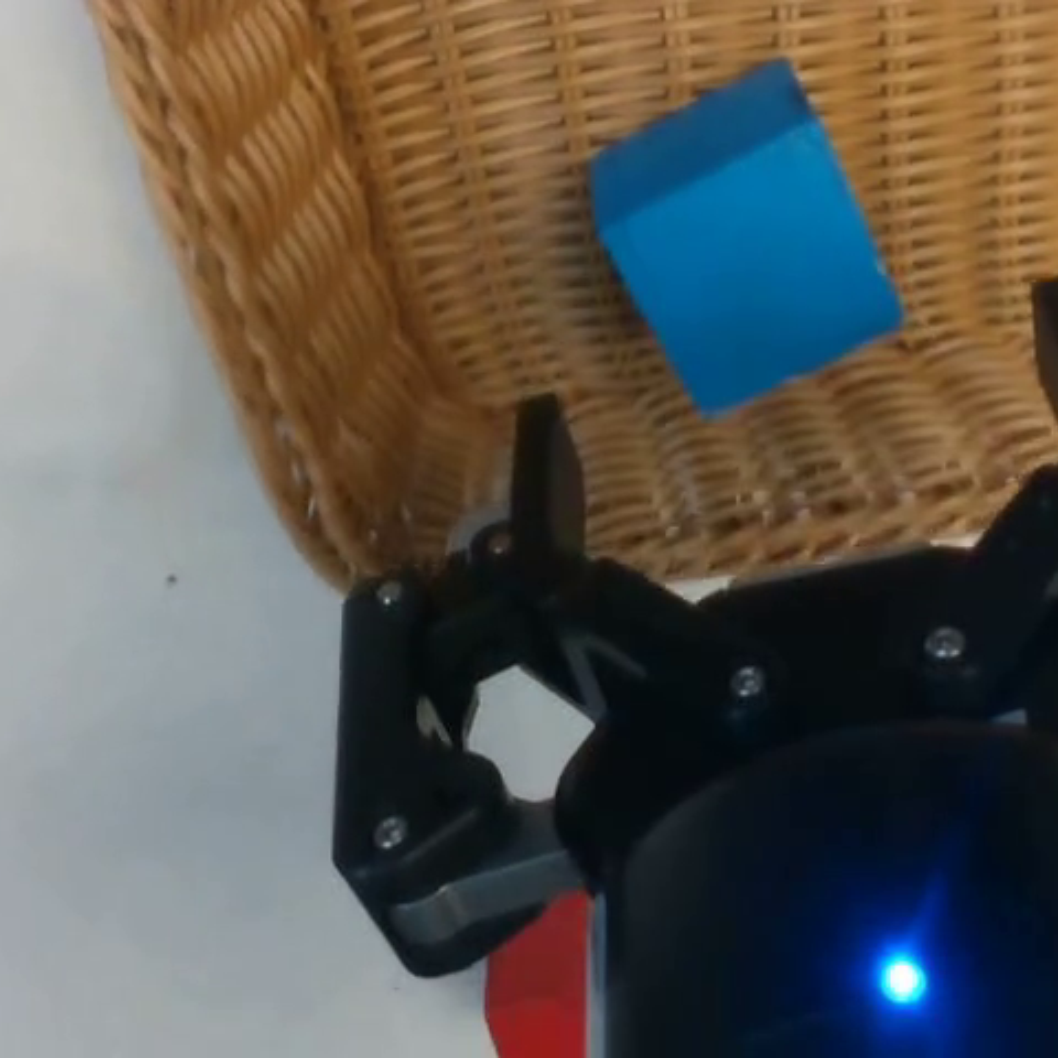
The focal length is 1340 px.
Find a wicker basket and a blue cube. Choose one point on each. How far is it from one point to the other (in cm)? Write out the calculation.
Wicker basket: at (232, 267), depth ≈ 27.2 cm
Blue cube: at (743, 230), depth ≈ 26.9 cm
Gap across the image ≈ 10.3 cm
Depth gap = 27.2 - 26.9 = 0.3 cm
Total distance = √(gap across the image² + depth gap²) = √(10.3² + 0.3²) = 10.3 cm
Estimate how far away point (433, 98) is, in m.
0.307
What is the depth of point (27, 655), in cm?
39.9
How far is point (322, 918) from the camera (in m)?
0.465
